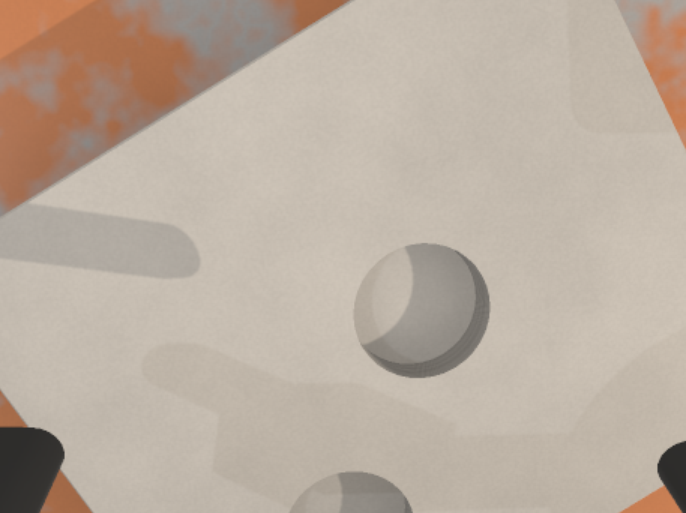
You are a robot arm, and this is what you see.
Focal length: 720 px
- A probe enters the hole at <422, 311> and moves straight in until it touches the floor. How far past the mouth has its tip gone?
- 9 millimetres
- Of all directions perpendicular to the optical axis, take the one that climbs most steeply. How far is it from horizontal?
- 14°
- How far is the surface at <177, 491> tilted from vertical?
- 90°
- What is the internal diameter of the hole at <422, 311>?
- 30 millimetres
